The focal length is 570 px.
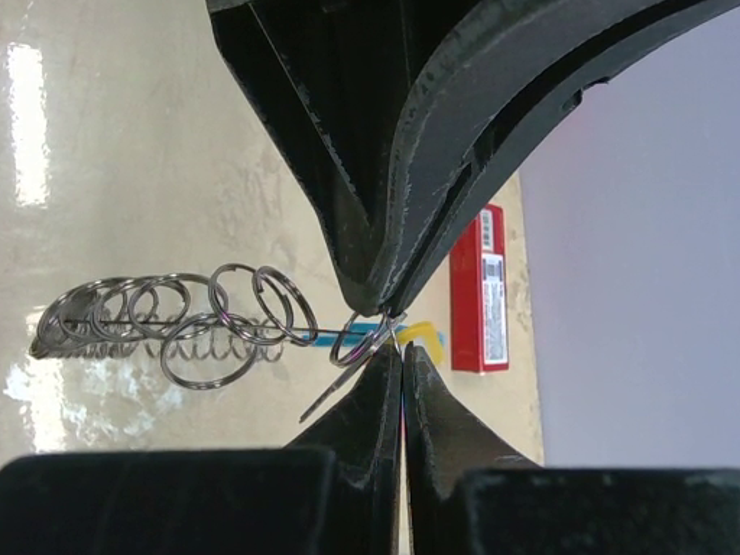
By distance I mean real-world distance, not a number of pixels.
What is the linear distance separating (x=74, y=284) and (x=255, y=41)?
0.340 metres

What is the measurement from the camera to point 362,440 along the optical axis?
84 mm

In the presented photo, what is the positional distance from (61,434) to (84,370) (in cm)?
4.4

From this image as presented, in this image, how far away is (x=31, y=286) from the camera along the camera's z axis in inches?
15.31

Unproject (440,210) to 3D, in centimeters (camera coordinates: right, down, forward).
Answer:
(1.4, -1.3, 11.3)

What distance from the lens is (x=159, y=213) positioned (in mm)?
445

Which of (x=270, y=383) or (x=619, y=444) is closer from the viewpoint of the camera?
(x=270, y=383)

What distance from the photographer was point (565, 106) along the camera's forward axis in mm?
99

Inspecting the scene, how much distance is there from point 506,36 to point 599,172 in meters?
0.652

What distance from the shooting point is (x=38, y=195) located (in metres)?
0.396

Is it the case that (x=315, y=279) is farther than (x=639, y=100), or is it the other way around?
(x=639, y=100)

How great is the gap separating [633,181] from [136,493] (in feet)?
2.214

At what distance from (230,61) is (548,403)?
68.2 centimetres

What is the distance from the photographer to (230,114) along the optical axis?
0.489m

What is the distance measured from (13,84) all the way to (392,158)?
402 millimetres

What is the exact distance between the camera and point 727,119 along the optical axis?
543mm

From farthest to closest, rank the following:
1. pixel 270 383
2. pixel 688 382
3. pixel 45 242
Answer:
pixel 688 382, pixel 270 383, pixel 45 242

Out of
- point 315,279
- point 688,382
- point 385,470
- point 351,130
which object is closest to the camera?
point 385,470

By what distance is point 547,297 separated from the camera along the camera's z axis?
28.06 inches

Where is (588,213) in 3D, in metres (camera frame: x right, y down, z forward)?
(0.262, -0.077, 0.663)

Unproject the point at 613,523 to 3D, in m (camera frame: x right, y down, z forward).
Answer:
(0.014, 0.014, 0.030)

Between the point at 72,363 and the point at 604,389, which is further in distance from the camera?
the point at 604,389

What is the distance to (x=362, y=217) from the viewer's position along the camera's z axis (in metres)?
0.124
